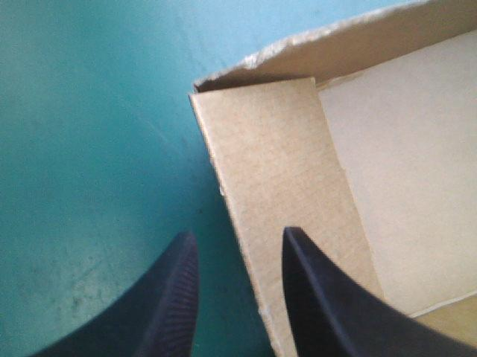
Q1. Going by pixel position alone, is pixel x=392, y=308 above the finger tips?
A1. No.

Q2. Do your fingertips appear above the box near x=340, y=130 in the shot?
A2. No.

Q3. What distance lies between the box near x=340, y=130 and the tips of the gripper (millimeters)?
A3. Around 189 mm, I'd say.

